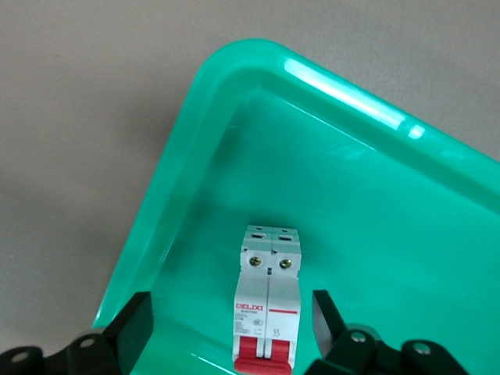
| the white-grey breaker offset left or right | 1.8 centimetres right |
